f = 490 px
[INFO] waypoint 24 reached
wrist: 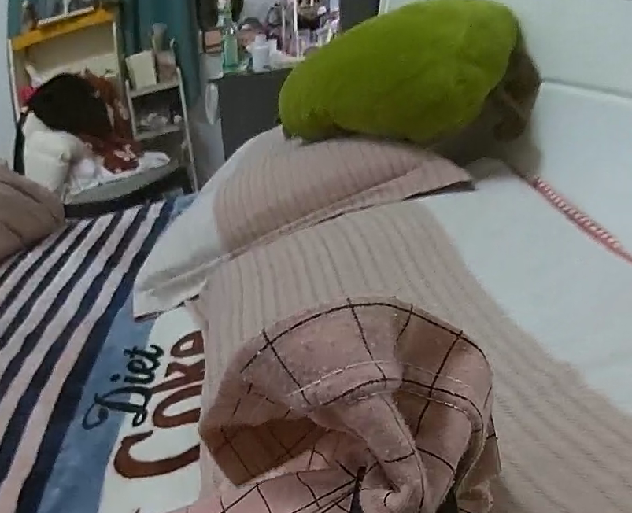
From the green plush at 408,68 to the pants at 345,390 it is 0.503 meters.
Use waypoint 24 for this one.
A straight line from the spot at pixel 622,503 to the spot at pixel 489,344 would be 0.166 meters long.
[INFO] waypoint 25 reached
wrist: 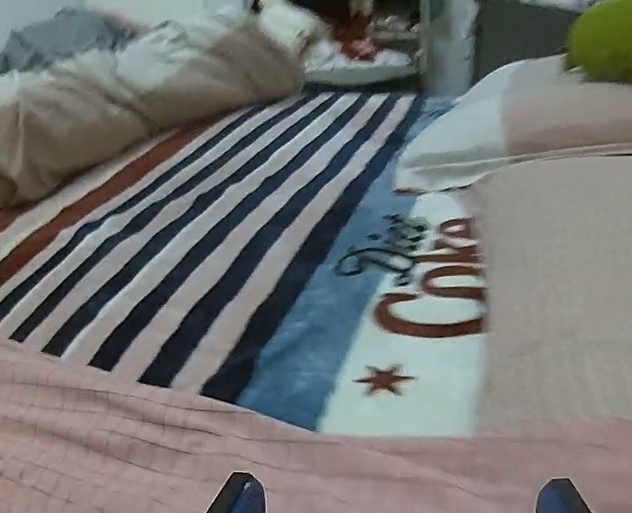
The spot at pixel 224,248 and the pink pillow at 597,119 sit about 0.465 meters from each other.
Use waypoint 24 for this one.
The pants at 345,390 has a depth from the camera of 0.102 meters.
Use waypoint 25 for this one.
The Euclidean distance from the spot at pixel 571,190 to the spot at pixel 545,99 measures 0.224 meters.
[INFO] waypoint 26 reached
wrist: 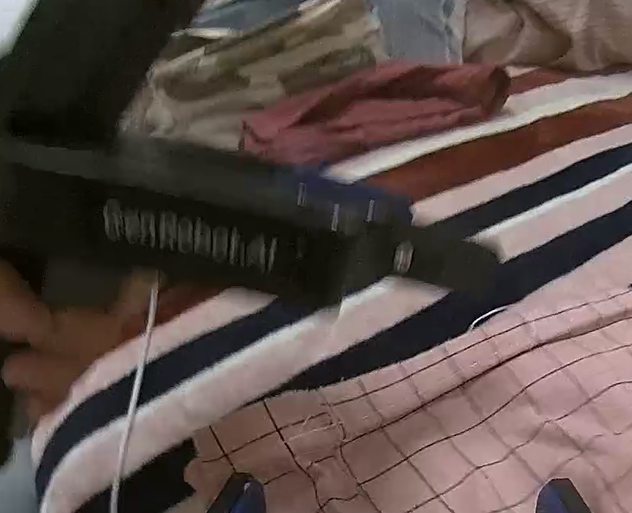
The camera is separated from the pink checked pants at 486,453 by 0.137 meters.
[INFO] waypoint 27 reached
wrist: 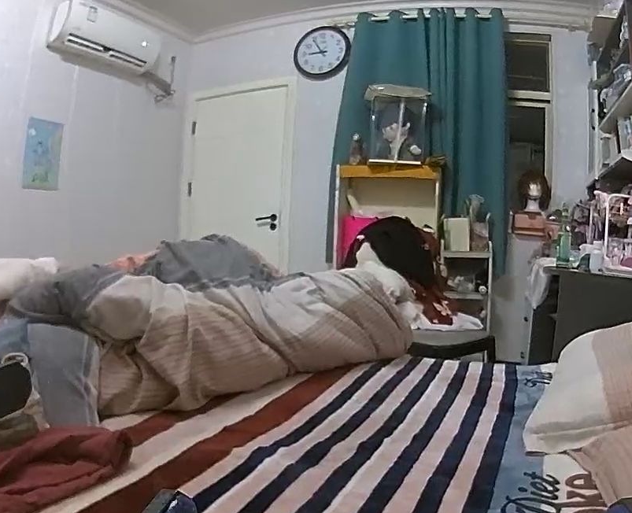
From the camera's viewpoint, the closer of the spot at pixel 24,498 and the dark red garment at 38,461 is the spot at pixel 24,498.
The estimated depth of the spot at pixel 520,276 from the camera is 2.833 meters.
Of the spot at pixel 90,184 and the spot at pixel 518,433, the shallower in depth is the spot at pixel 518,433.
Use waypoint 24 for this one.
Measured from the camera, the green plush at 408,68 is 0.528 meters away.
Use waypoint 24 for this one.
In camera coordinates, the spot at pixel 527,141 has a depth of 0.556 meters.
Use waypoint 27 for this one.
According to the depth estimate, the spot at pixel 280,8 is 3.330 meters from the camera.
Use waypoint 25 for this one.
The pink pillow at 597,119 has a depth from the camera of 0.500 meters.
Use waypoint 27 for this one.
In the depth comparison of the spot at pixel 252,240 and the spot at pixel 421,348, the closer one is the spot at pixel 421,348.
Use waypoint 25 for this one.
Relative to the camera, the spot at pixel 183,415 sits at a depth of 0.293 meters.
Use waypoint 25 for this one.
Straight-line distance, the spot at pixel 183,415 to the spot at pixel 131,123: 0.767 meters.
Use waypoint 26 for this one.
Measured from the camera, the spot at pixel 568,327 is 0.172 meters away.
